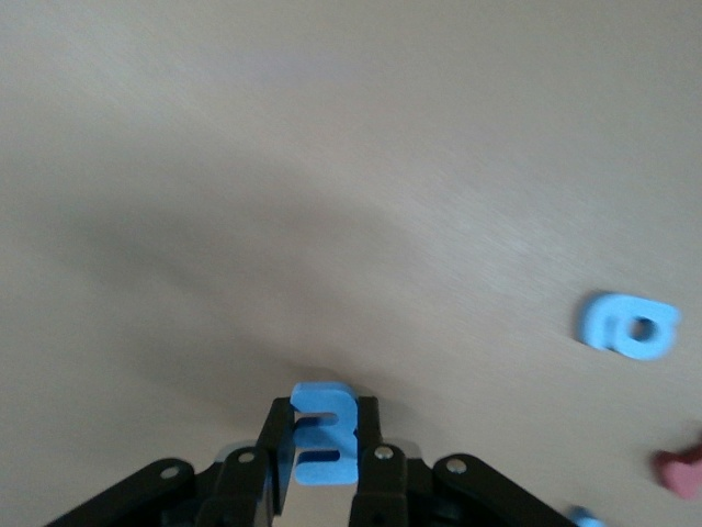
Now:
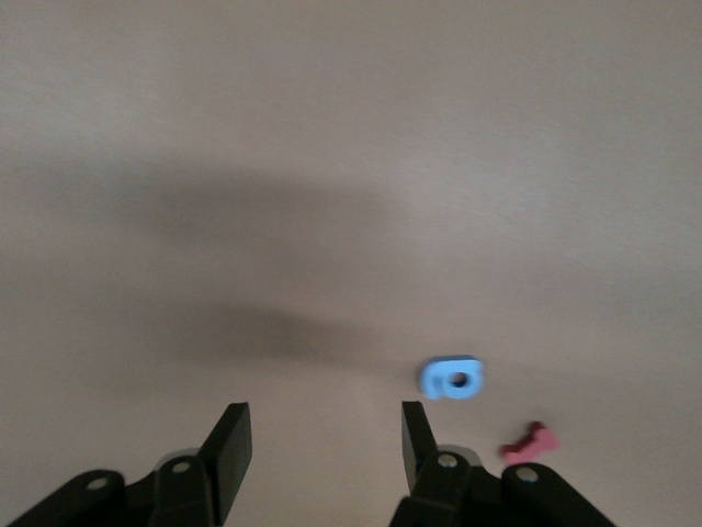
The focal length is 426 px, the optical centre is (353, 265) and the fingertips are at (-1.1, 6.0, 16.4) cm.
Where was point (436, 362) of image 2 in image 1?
[614, 296]
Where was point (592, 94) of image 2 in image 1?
out of view
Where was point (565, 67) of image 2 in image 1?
out of view
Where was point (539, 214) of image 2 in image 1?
out of view
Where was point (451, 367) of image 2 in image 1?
[634, 308]
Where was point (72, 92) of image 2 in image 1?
out of view
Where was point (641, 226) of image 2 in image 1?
out of view
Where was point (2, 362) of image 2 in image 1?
out of view
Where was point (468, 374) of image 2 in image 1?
[656, 324]
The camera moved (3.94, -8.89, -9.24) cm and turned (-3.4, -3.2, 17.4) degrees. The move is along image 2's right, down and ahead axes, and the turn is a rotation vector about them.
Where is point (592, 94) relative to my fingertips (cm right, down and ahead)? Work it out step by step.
Match in image 1: out of view, so can't triangulate
Depth ~ 22.7 cm
Right of the camera ~ 12.9 cm
Down from the camera ~ -9.2 cm
Offset = (right, down, depth) - fingertips = (12.9, -9.2, 22.7) - (-1.1, 6.0, 16.4) = (14.0, -15.2, 6.3) cm
Would closing now pinch that exact spot? no
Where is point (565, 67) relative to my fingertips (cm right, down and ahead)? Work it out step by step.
Match in image 1: out of view, so can't triangulate
Depth ~ 22.5 cm
Right of the camera ~ 11.3 cm
Down from the camera ~ -10.6 cm
Offset = (right, down, depth) - fingertips = (11.3, -10.6, 22.5) - (-1.1, 6.0, 16.4) = (12.4, -16.6, 6.1) cm
Would closing now pinch that exact spot? no
